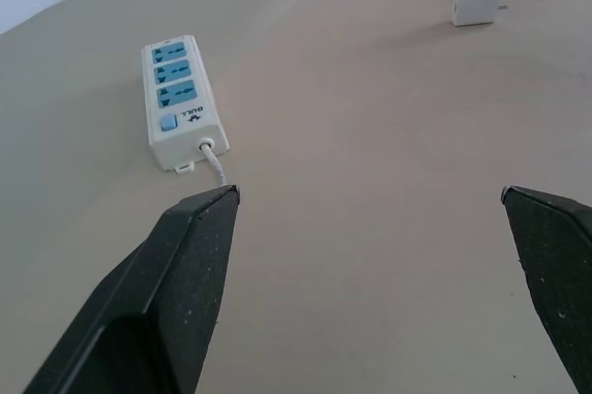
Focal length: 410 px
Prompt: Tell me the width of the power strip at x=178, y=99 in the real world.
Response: 0.054 metres

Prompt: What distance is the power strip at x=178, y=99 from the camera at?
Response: 0.334 metres

